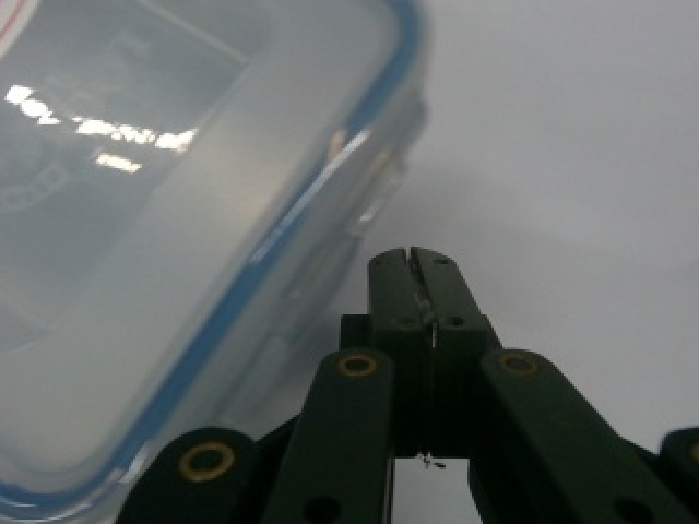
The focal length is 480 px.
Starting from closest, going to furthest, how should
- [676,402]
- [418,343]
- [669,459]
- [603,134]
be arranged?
[669,459], [418,343], [676,402], [603,134]

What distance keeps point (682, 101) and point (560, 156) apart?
0.056 meters

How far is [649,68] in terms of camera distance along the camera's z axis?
0.186 metres

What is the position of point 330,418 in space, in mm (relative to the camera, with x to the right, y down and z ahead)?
(-2, 20, 60)

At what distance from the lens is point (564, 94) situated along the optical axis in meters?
0.186

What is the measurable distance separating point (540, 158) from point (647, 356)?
82 mm

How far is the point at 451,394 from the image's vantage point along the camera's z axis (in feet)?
0.254

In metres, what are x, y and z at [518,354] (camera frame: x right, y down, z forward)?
(0.026, 0.014, 0.073)

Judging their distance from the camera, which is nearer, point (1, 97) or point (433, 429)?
point (433, 429)

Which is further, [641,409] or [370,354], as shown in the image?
[641,409]

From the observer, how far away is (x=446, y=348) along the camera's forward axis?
0.077 m

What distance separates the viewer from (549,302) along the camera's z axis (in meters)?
0.168

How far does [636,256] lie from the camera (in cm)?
17.0

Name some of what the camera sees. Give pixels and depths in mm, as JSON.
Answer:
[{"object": "lid", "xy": [112, 206], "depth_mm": 172}]

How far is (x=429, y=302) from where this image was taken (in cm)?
8.8

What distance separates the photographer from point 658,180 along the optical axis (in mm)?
176

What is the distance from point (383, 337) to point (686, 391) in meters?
0.142

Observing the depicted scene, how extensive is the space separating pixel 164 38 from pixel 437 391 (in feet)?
0.580
